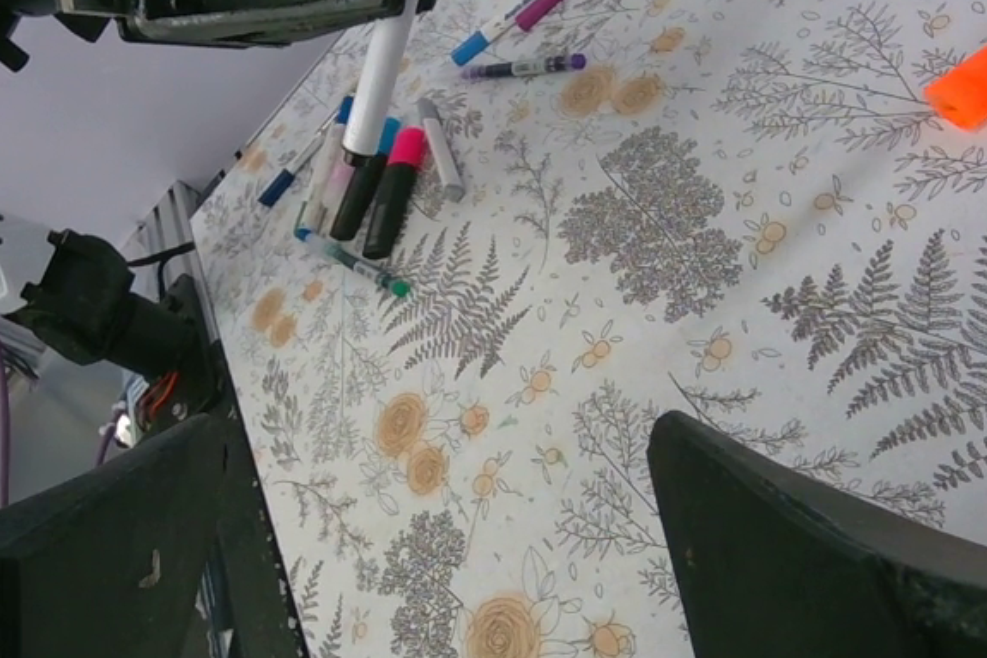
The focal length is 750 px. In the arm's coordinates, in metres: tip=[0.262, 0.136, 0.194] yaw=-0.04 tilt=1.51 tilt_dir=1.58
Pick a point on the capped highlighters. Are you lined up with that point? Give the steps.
Capped highlighters: pixel (393, 201)
Where the gripper would land if it went straight down: (771, 616)
Error right in the image ~ -0.186 m
Error up in the image ~ 0.316 m
Image right, in the arm's axes = (cos(yaw), sin(yaw)) = (cos(-0.04), sin(-0.04)) = (0.999, -0.040)
Image up, in the arm's axes = (-sin(yaw), cos(yaw)) = (0.040, 0.999)
Move = error right * image right + error up * image up = -0.186 * (0.999, -0.040) + 0.316 * (0.040, 0.999) = (-0.173, 0.323) m
New position = tip + move = (0.262, 0.136) + (-0.173, 0.323) = (0.089, 0.459) m
Length of the move = sqrt((-0.173)**2 + 0.323**2) = 0.366 m
Lined up (within 0.02 m)? 0.366 >= 0.02, so no
